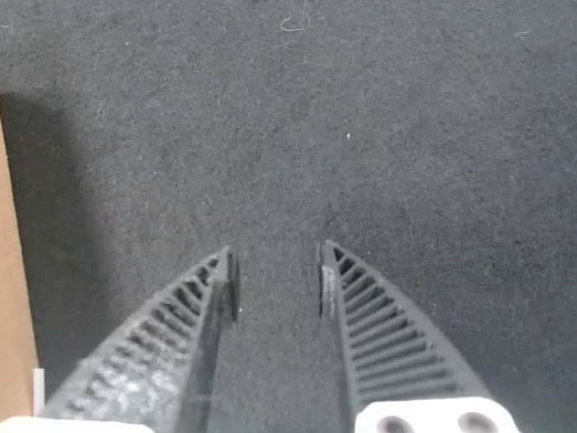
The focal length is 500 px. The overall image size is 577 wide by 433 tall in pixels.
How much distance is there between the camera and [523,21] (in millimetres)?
223

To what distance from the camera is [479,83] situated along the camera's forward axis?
0.217 m

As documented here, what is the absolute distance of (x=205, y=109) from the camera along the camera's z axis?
0.222 m

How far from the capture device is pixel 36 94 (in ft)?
0.762

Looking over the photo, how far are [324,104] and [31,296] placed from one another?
147 mm

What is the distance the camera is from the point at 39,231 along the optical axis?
0.705ft

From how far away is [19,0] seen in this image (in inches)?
9.77

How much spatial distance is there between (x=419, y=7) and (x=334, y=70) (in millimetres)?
51

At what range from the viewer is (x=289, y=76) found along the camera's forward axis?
0.224m

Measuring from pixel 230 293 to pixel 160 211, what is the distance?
0.096m

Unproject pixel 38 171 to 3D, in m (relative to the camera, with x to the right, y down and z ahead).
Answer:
(-0.111, -0.020, 0.222)

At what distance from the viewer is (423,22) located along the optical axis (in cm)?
22.7

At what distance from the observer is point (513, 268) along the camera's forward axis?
19.7 cm

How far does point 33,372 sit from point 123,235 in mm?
61

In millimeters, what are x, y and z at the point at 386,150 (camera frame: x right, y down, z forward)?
(42, -28, 212)

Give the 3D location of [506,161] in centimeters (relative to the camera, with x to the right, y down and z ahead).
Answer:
(9.0, -2.3, 20.8)

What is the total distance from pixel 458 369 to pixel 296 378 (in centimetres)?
11.0

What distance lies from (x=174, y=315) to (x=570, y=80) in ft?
0.645
